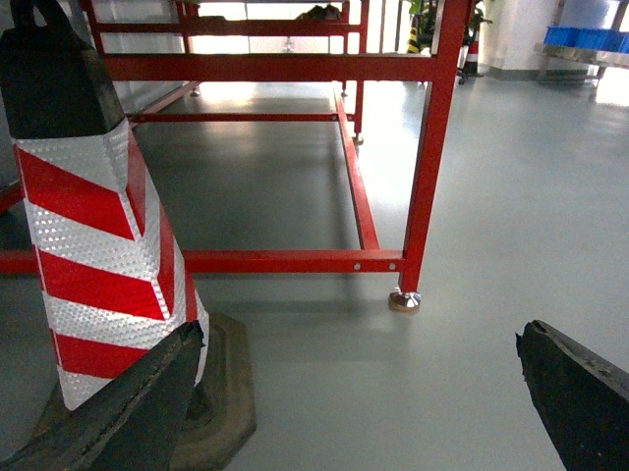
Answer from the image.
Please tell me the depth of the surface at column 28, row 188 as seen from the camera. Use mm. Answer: 472 millimeters
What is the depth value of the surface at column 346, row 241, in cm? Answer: 122.9 centimeters
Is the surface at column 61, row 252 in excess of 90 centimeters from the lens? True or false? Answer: False
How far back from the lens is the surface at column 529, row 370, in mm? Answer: 97 millimeters
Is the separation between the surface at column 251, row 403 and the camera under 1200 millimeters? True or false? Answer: True
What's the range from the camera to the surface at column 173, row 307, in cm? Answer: 59.8 centimeters
